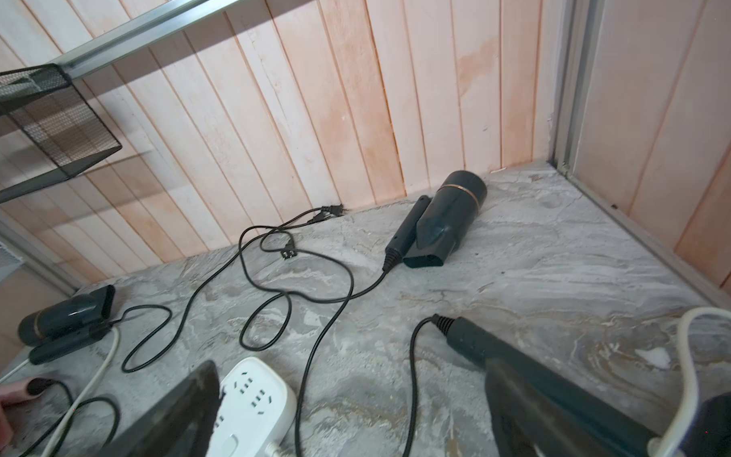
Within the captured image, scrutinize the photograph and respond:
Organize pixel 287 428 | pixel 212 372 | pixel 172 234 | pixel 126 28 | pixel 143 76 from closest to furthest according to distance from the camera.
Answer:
pixel 212 372, pixel 287 428, pixel 126 28, pixel 143 76, pixel 172 234

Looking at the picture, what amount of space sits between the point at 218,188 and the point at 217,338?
0.296m

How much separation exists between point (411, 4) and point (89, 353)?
2.585ft

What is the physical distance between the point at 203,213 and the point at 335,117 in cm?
37.5

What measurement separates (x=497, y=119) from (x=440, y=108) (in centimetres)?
10.2

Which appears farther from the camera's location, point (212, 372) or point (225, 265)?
point (225, 265)

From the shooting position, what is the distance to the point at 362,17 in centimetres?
40.0

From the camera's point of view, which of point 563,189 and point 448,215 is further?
point 563,189

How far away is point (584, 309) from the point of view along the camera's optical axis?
1.000 ft

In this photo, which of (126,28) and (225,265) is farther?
(225,265)

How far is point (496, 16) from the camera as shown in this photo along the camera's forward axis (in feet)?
1.320

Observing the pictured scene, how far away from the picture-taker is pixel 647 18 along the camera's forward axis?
0.327m

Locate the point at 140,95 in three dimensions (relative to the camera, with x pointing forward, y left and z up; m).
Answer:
(0.461, 0.403, 0.222)

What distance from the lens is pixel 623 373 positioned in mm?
256

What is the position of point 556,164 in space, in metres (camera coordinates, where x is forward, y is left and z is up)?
(0.511, -0.350, 0.110)

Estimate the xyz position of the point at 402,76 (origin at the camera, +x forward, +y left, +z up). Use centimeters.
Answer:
(44.8, -6.1, 23.7)

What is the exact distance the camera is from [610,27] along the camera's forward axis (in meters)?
0.372

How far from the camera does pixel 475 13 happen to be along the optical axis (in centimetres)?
40.1

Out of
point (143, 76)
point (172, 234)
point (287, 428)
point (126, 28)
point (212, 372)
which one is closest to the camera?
point (212, 372)

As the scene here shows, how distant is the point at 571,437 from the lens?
64 mm

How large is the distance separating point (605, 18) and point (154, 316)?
2.801 ft

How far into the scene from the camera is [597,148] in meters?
0.447

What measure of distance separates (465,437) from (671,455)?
0.133 metres
